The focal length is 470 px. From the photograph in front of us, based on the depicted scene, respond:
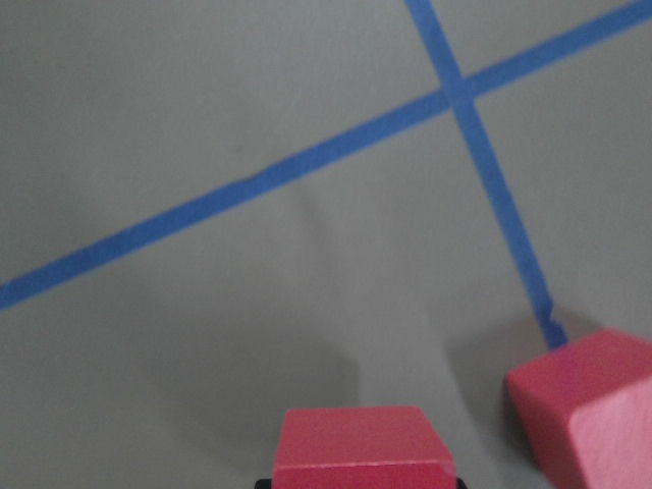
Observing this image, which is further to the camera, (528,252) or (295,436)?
(528,252)

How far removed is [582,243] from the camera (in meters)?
0.211

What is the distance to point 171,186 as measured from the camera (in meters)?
0.206

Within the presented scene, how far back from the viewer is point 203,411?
0.210 meters

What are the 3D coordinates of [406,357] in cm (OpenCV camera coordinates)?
(3.6, 4.9, 21.1)

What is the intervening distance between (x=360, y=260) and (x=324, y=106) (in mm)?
69

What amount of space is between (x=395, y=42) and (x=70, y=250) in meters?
0.168

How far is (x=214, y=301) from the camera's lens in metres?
0.208

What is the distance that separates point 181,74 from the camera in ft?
0.670

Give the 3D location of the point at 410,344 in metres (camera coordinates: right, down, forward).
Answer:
(0.037, 0.044, 0.211)

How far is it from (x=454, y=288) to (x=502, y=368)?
0.138ft

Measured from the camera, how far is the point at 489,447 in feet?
0.700

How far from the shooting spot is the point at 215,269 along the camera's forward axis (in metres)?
0.208

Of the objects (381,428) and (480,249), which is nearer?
(381,428)

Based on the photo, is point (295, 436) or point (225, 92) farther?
point (225, 92)

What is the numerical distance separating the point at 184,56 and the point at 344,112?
0.239 feet

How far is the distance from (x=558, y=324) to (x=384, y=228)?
0.295 feet

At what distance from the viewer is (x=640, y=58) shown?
20.9 cm

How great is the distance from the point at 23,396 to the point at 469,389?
19.7cm

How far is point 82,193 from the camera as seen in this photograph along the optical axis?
0.205 meters

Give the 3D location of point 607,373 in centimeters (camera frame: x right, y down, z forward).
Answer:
(10.4, 4.7, 17.4)
